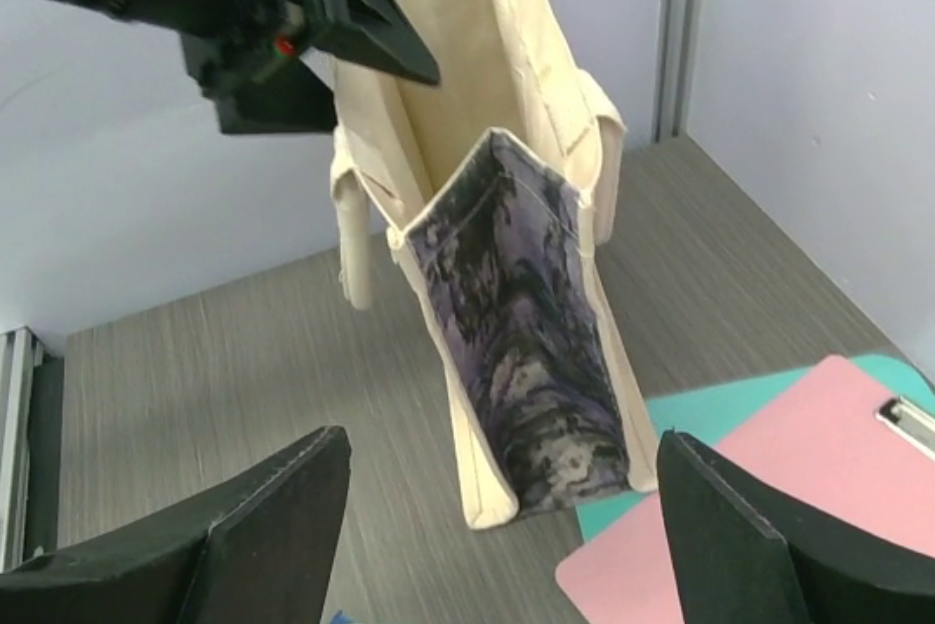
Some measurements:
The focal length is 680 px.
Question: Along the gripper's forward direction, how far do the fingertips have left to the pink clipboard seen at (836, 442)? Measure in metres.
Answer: 0.206

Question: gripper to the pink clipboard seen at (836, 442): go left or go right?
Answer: right

